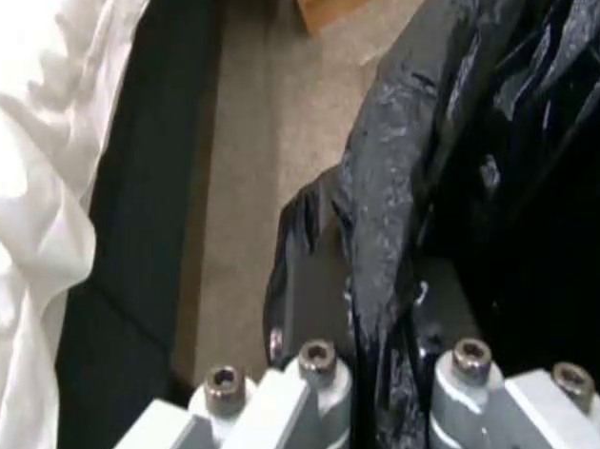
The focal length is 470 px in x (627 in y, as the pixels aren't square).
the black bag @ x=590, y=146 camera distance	14 centimeters
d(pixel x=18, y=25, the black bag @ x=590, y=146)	32 centimeters
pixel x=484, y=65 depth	12 centimeters
